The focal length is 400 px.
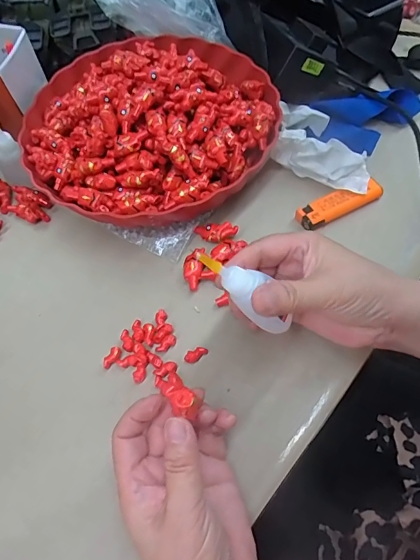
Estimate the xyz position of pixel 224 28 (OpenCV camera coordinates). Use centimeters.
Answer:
(1.6, -28.0, 45.1)

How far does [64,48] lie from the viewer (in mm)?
464

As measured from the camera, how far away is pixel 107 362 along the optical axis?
31.8cm

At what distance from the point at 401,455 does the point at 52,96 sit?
488mm

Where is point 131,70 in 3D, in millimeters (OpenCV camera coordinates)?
(-72, -192, 371)

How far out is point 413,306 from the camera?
266 millimetres

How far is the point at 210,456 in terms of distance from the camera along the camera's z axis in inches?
10.41

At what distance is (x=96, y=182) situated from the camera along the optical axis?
34.6 cm

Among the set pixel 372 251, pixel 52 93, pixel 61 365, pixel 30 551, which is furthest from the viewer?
pixel 52 93

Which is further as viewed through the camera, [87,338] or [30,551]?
[87,338]

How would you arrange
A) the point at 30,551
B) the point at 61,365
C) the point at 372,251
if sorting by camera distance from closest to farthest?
the point at 30,551
the point at 61,365
the point at 372,251

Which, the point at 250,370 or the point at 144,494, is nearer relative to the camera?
the point at 144,494

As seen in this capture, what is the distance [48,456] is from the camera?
29.0 centimetres

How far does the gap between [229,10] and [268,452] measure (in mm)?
447

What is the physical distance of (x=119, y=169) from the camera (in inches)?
13.91

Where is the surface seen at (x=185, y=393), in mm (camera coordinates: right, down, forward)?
(-14, 67, 239)

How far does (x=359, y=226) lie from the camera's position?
36.6 cm

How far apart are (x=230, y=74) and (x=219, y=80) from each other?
47mm

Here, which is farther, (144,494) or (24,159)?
(24,159)

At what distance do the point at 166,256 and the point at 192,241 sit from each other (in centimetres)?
2.8

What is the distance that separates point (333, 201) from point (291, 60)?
0.157 m

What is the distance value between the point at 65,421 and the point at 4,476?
0.172 feet

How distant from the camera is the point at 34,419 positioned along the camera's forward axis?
1.002 feet
